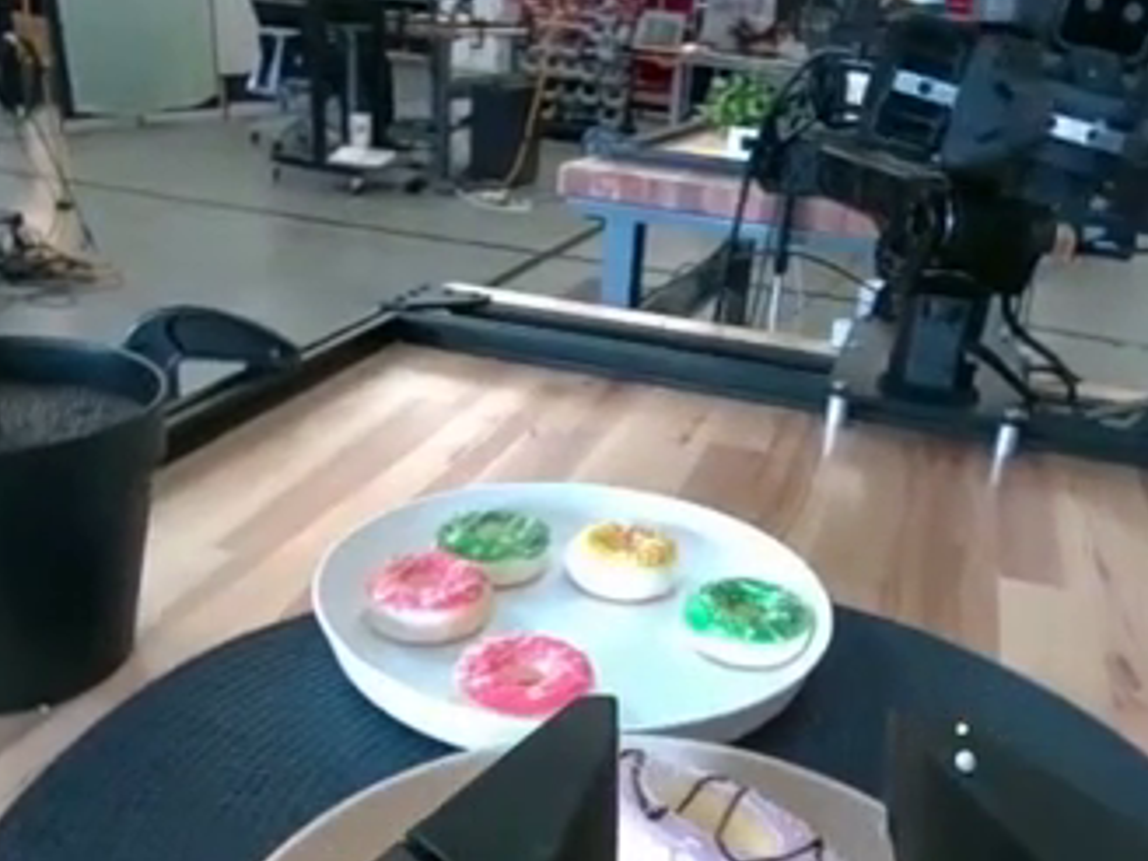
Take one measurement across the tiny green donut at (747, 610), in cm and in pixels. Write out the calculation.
Real span ≈ 4.9 cm
Edges: (684, 610), (810, 610)
Apparent span = 810 - 684 = 126 px
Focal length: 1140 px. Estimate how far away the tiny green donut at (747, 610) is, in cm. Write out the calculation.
Depth = focal length * real span / apparent span = 1140 * 4.9 / 126 = 44.3 cm
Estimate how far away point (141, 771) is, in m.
0.345
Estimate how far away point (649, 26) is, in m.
4.499
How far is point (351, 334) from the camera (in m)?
0.763
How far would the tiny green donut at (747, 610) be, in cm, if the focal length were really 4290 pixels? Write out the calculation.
Depth = focal length * real span / apparent span = 4290 * 4.9 / 126 = 166.8 cm
